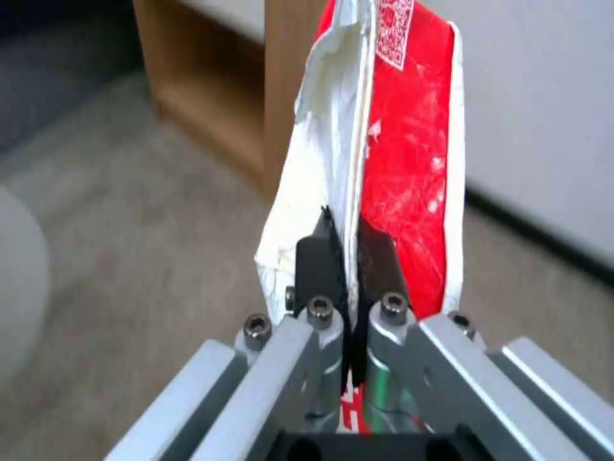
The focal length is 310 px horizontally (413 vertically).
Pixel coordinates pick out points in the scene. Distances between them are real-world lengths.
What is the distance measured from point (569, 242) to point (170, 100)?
0.95 metres

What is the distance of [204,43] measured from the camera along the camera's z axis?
2.853 ft

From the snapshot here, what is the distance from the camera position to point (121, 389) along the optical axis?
450mm

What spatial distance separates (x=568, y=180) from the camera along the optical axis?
633 millimetres

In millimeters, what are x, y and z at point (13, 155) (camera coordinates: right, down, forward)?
(-668, -129, 694)

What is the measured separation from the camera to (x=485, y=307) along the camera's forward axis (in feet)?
1.98

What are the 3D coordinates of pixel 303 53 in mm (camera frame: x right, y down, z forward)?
(-12, -269, 623)

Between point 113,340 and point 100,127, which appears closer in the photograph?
point 113,340

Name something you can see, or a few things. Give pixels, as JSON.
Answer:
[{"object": "crumpled red-and-white packet", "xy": [389, 160]}]

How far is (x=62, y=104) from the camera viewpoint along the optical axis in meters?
0.79

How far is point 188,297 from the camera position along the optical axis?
0.54 meters

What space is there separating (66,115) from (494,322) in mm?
1061

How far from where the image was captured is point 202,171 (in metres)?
0.72

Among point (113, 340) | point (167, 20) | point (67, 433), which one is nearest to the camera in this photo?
point (67, 433)

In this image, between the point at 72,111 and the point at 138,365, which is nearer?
the point at 138,365

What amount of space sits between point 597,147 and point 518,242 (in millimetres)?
197

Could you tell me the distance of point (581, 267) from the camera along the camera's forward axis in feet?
2.24

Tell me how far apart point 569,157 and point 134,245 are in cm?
86.1
